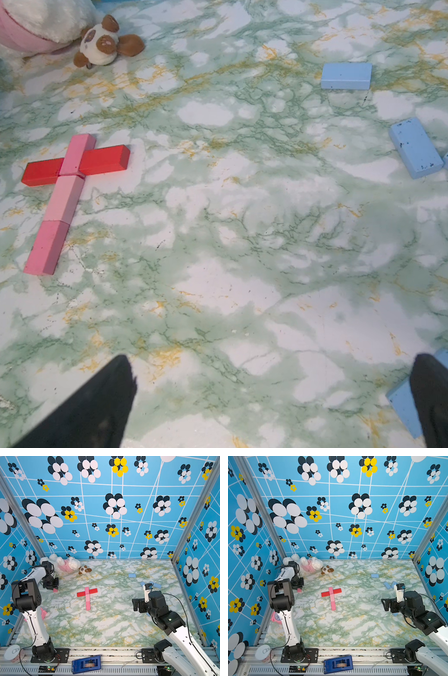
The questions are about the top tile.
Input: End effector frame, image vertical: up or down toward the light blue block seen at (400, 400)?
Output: down
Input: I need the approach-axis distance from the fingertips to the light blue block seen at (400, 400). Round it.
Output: about 8 cm
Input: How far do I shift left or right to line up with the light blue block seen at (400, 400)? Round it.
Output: 10 cm to the right
